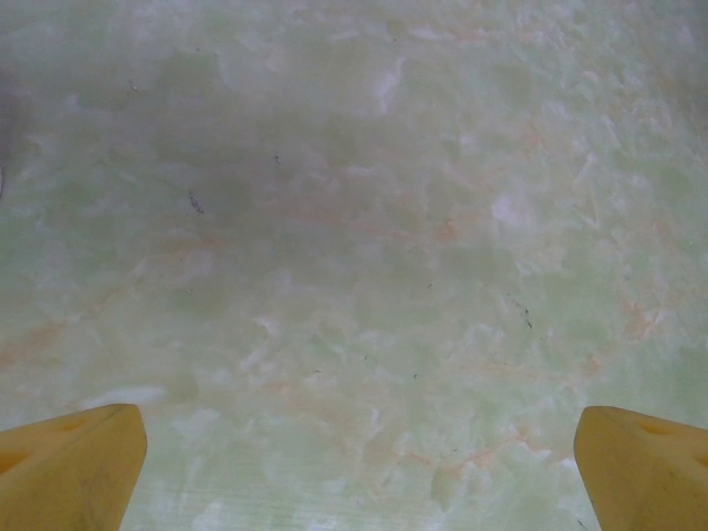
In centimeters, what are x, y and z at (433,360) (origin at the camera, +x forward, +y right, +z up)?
(22.5, 4.1, -4.9)

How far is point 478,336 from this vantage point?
0.24 meters

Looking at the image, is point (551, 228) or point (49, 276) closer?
point (49, 276)

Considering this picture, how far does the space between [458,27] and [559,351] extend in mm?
207

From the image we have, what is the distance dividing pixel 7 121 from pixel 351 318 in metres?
0.17

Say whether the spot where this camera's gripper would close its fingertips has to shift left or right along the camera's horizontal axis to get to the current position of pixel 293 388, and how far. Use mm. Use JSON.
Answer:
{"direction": "left", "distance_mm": 29}

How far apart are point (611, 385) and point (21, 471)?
0.944 ft

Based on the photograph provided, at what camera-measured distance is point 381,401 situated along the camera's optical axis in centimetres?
21.3

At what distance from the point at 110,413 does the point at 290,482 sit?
0.426ft

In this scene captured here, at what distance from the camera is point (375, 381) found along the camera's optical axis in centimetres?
21.3

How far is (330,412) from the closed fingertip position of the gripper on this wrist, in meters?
0.12

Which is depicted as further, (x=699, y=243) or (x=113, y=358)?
(x=699, y=243)

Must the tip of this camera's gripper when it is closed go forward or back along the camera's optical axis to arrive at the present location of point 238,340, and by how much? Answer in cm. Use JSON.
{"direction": "forward", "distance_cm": 10.1}

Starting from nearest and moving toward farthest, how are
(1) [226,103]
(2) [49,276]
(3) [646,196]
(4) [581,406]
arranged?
(2) [49,276] → (1) [226,103] → (4) [581,406] → (3) [646,196]

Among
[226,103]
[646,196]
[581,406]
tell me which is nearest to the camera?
[226,103]

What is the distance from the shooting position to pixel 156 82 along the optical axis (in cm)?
20.3

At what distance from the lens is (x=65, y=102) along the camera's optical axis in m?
0.19

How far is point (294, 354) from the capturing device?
0.666 ft

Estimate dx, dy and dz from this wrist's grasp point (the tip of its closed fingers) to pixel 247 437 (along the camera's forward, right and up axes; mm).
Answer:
(95, -48, -46)

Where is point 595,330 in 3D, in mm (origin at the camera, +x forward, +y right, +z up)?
(264, 148, -40)

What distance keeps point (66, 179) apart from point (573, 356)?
0.28 m

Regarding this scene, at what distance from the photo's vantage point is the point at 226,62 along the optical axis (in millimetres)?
216

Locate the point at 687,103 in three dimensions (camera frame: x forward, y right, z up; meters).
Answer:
(0.331, 0.257, 0.124)

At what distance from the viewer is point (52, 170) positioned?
183 mm

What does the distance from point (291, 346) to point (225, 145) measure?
0.10m

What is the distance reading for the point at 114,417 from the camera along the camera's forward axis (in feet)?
0.28

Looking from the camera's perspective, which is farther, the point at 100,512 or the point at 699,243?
the point at 699,243
